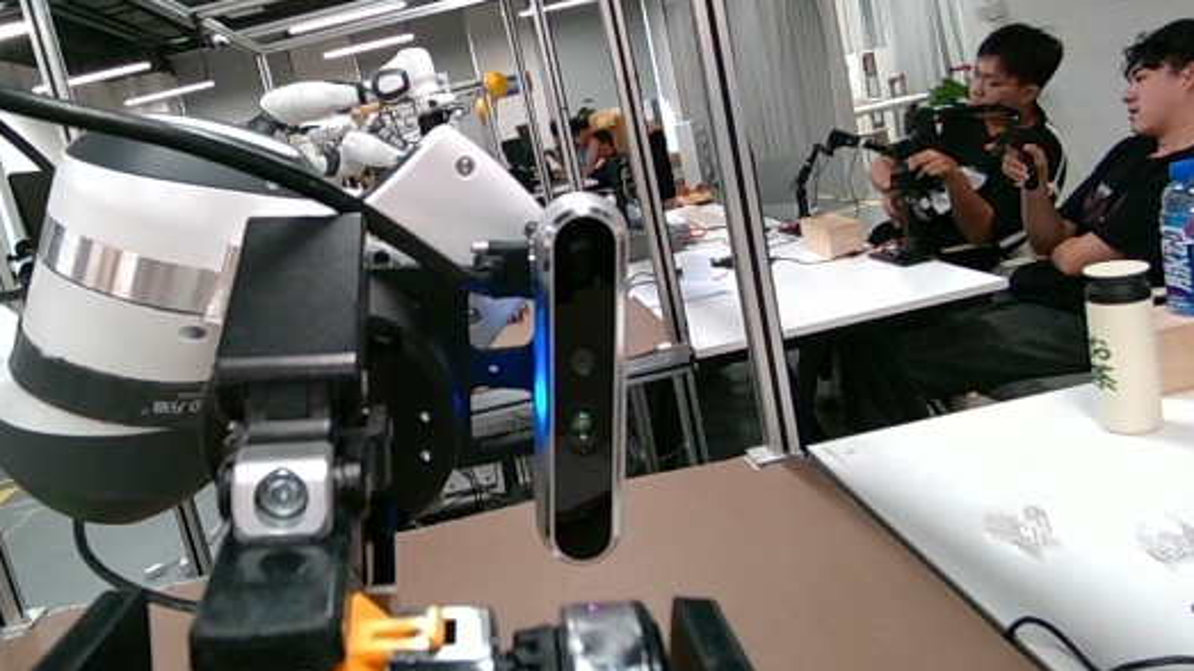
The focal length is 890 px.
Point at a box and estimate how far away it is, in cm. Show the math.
Pixel: (832, 233)
Edge pixels: (802, 236), (864, 236)
Size in the image = 864 - 802 = 62 px
Actual size ≈ 17.2 cm
Depth = focal length × actual size / size in the image = 890 × 17.2 / 62 = 246.9 cm
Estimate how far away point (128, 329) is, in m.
0.283
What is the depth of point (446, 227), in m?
0.279
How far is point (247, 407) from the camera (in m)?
0.192
